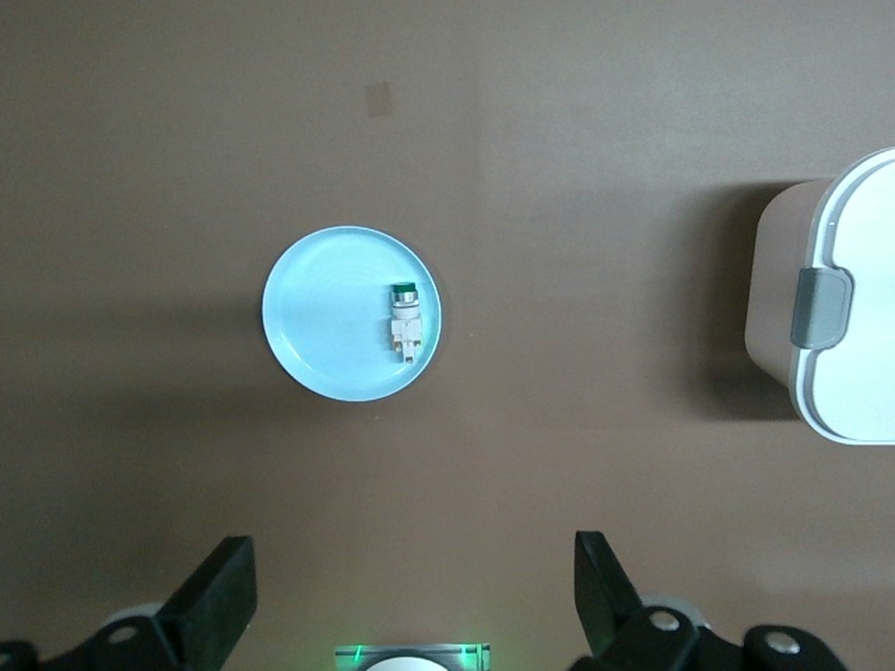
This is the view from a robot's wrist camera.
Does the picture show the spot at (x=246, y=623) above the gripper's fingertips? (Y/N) N
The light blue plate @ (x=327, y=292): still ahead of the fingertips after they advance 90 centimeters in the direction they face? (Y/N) N
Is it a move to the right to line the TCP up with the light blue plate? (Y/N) N
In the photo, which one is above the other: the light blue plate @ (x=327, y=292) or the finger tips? the light blue plate @ (x=327, y=292)
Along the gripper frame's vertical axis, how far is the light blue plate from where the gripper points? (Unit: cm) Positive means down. -7.7
